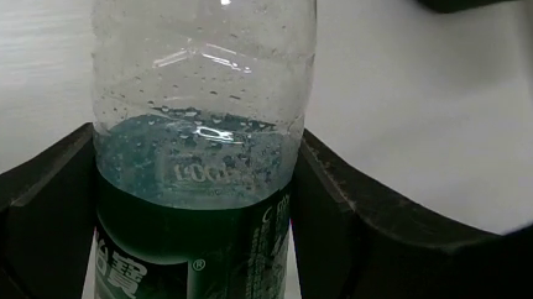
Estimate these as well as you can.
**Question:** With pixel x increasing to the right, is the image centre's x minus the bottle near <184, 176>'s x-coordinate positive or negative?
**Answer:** positive

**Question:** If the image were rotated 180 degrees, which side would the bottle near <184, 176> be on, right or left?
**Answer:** right

